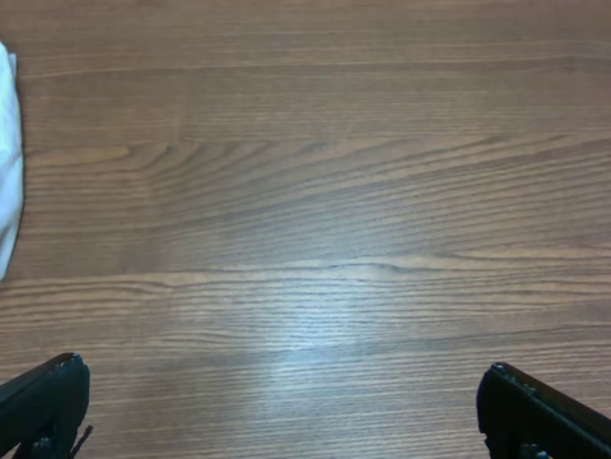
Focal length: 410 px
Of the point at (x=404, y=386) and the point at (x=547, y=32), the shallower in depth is the point at (x=404, y=386).
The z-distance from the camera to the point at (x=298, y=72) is 42.6 centimetres.
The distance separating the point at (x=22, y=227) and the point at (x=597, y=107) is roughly 58.3 centimetres.
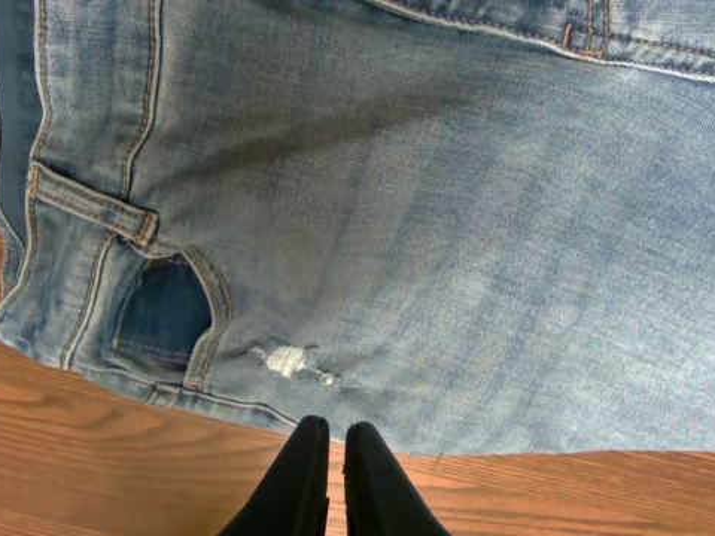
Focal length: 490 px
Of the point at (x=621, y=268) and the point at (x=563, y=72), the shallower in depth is the point at (x=563, y=72).
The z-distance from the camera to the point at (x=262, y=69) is 17.9 centimetres.
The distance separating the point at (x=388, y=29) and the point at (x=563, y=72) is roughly 6.6 centimetres.
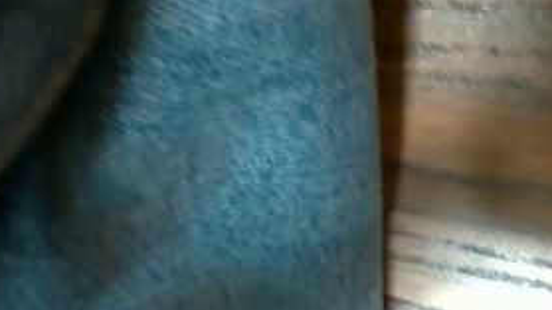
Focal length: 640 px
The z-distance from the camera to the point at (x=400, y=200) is 8.5 centimetres.
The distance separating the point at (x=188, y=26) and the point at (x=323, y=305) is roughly 4.1 centimetres.
